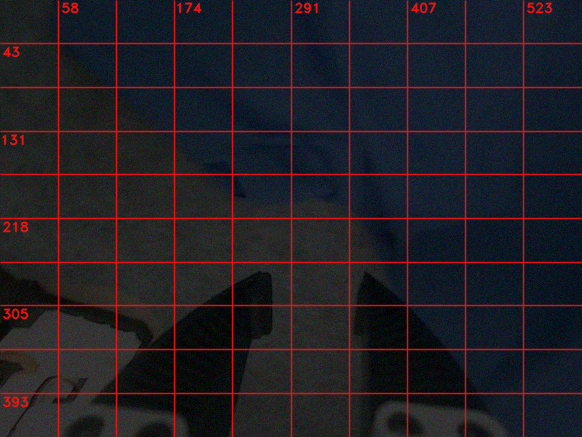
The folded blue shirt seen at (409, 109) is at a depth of 146 millimeters.
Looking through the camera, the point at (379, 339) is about 101 millimeters away.
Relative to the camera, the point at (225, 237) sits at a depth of 191 millimeters.
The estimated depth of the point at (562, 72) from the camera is 132 millimeters.
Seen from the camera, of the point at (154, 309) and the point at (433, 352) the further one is the point at (154, 309).
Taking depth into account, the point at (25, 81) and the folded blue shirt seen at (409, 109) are 143 millimeters apart.
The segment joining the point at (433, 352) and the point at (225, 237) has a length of 118 millimeters.
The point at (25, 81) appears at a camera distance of 153 millimeters.
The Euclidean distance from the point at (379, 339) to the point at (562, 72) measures 105 millimeters.
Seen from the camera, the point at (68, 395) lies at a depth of 242 millimeters.
